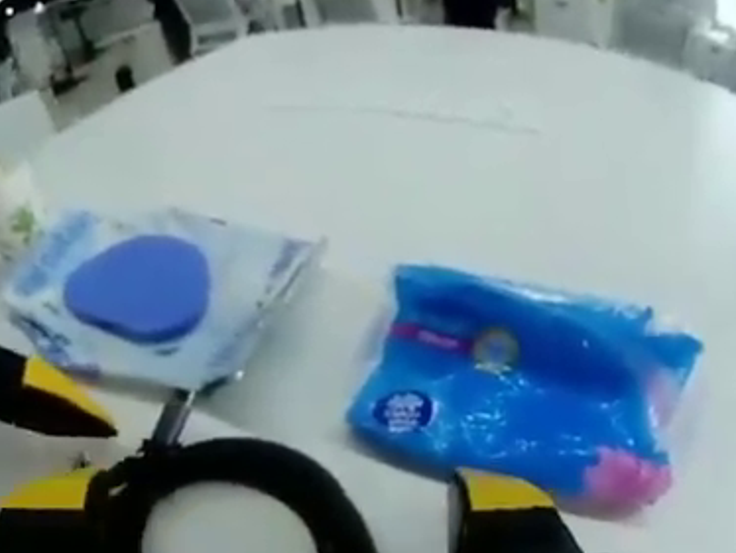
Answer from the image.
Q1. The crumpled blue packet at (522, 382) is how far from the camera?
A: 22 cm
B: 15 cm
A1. B: 15 cm

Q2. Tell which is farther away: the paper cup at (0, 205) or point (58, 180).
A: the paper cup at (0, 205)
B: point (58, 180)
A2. B: point (58, 180)

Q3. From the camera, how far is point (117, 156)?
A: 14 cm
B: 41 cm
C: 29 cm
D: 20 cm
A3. B: 41 cm

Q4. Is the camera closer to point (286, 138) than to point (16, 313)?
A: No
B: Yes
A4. A: No

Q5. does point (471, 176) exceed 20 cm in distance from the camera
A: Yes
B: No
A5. A: Yes

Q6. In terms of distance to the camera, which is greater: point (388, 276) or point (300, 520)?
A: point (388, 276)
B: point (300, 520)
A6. A: point (388, 276)

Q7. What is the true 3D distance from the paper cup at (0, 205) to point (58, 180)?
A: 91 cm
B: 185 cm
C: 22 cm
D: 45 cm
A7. C: 22 cm

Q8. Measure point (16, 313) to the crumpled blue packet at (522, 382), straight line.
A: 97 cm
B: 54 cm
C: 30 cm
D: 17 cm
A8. C: 30 cm

